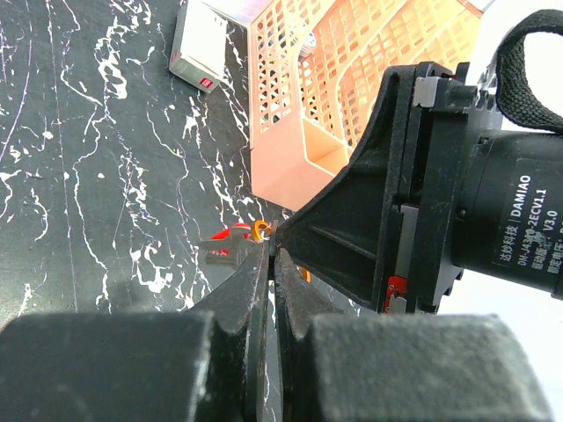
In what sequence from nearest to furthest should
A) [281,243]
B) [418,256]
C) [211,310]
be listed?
1. [211,310]
2. [418,256]
3. [281,243]

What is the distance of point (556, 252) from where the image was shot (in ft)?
0.341

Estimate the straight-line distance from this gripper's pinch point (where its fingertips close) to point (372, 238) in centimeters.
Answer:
4.3

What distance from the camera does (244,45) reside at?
0.530 m

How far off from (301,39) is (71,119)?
11.47 inches

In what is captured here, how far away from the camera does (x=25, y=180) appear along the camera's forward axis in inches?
9.77

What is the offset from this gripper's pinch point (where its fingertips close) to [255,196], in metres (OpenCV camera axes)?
(-0.022, -0.039, 0.269)

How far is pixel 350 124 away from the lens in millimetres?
549

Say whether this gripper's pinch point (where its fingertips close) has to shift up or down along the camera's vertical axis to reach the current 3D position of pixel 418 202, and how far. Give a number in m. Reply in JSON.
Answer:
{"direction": "up", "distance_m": 0.023}

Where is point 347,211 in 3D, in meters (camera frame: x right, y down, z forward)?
(0.031, -0.001, 0.150)

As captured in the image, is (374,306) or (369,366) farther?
(374,306)

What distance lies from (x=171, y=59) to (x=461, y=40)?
454mm

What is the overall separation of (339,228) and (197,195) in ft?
0.752

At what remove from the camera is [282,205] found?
44.4cm

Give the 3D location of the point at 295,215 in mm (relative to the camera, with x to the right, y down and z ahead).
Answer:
(10, 1, 169)

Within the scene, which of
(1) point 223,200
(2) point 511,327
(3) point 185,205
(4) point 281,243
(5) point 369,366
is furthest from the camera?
(2) point 511,327

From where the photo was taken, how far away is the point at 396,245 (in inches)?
5.10

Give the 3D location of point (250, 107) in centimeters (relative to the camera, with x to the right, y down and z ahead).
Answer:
(-3.4, -14.5, 47.4)

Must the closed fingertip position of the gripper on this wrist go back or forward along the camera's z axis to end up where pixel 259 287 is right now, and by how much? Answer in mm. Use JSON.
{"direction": "back", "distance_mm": 50}

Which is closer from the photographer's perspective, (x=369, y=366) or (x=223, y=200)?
(x=369, y=366)

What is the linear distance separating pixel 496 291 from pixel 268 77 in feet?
1.776

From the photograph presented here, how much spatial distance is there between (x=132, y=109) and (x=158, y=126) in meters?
0.029

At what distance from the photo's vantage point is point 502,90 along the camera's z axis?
119 mm

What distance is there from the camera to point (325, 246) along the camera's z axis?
0.533 feet

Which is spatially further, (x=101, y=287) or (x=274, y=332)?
(x=274, y=332)

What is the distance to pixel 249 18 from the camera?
21.53 inches

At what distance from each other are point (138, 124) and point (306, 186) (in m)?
0.193
